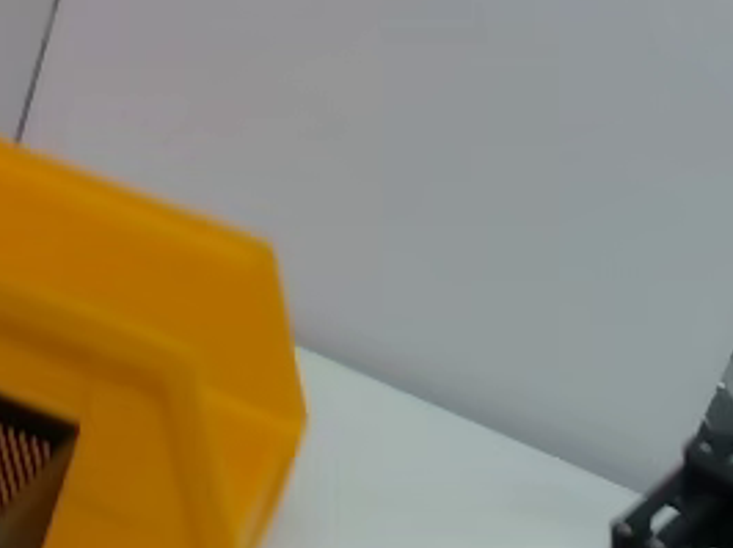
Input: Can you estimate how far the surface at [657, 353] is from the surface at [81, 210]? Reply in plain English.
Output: The vector from the surface at [81, 210] to the surface at [657, 353] has a length of 14.6 inches.
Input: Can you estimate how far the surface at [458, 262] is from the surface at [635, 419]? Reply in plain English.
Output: The vector from the surface at [635, 419] to the surface at [458, 262] has a length of 4.9 inches.
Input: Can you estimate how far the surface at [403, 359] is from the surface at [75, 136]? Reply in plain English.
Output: The vector from the surface at [75, 136] to the surface at [403, 359] has a length of 8.4 inches.
